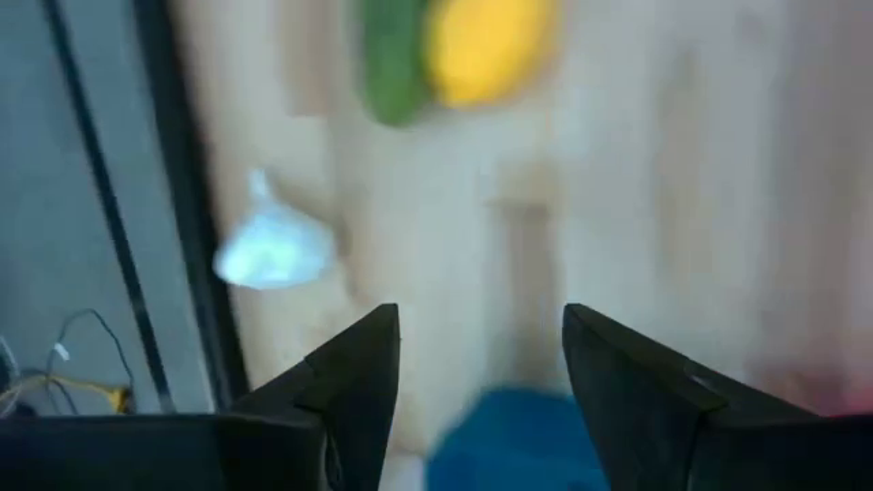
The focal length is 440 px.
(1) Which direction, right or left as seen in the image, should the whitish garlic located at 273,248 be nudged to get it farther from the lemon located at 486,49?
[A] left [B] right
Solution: A
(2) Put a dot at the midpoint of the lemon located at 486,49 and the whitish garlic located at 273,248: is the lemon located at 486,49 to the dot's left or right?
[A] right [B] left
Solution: A
